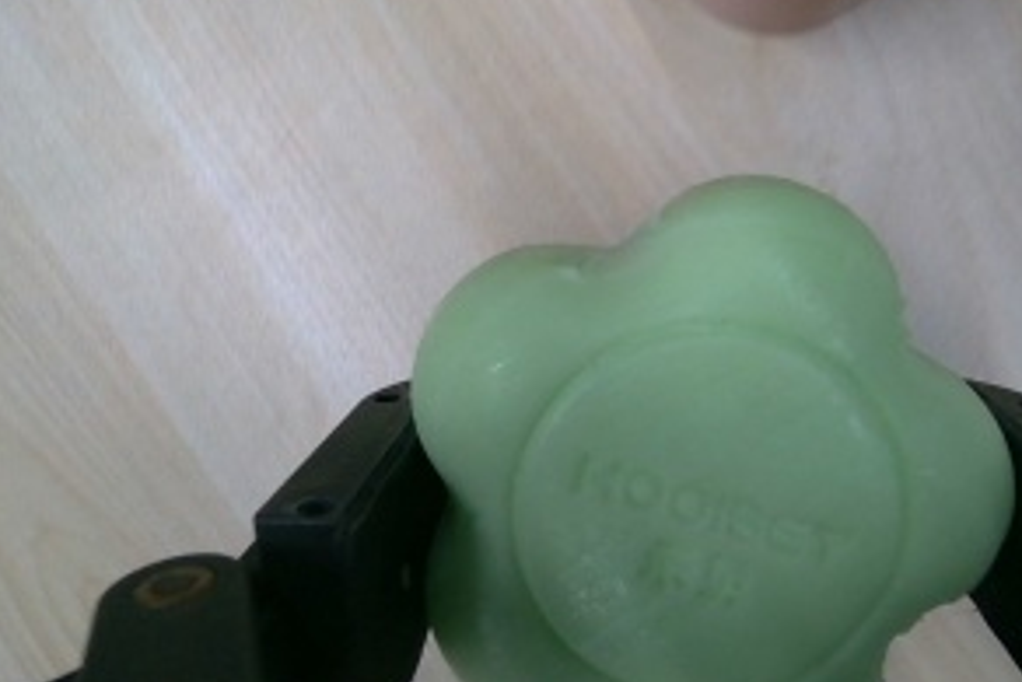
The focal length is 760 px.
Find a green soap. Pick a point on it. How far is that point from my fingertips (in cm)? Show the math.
Where the fingertips would meet: at (682, 411), depth ≈ 11.2 cm
Green soap: at (722, 466), depth ≈ 6.8 cm
Ahead = object depth - fingertip depth = 6.8 - 11.2 = -4.4 cm
Right of the fingertips ≈ 0.0 cm
Down from the fingertips ≈ 0.2 cm
Total distance = √(ahead² + right² + down²) = √((-4.4)² + 0.0² + 0.2²) = 4.4 cm
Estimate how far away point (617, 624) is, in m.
0.072
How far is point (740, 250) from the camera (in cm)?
6.9
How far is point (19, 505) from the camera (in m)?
0.156
